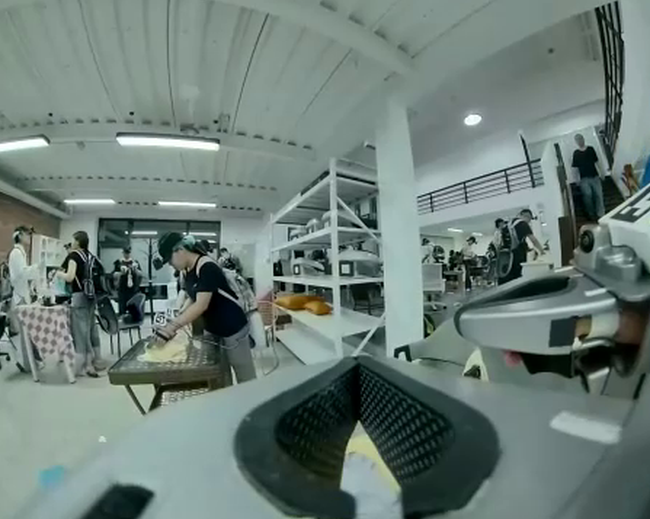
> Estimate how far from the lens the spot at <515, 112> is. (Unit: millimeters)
3926 millimeters
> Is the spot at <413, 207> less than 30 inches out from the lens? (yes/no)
no
